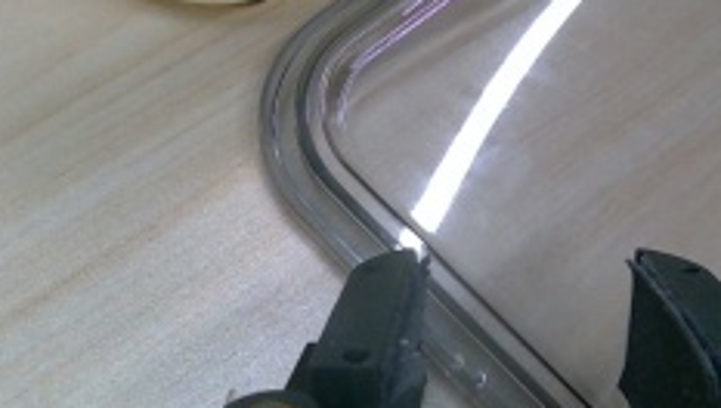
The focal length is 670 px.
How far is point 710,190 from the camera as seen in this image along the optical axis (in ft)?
0.450

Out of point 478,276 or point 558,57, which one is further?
point 558,57

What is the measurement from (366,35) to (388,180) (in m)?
0.036

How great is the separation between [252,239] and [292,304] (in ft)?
0.046

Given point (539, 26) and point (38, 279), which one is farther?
point (539, 26)

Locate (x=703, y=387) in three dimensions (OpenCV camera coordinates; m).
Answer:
(0.037, 0.020, 0.067)

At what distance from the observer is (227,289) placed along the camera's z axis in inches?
4.56

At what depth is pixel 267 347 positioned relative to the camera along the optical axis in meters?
0.111

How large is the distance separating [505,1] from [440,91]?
3.3 centimetres

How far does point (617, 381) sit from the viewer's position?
113 millimetres

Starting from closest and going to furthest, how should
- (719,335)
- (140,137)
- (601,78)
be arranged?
(719,335), (140,137), (601,78)

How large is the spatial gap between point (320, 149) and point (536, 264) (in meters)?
0.046

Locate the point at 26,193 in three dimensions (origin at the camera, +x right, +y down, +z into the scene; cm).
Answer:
(-5.5, -0.1, 12.1)

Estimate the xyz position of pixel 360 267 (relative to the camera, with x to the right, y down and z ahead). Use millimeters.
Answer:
(0, 9, 93)

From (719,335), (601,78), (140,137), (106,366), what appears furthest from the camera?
(601,78)

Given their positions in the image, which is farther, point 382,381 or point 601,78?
point 601,78

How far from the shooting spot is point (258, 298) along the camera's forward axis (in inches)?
4.54

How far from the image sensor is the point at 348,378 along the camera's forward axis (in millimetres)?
70

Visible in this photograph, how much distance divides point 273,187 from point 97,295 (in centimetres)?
3.4

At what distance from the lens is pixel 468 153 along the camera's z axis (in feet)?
0.443

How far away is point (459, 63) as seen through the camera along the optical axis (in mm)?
147

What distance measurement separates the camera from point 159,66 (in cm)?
13.7
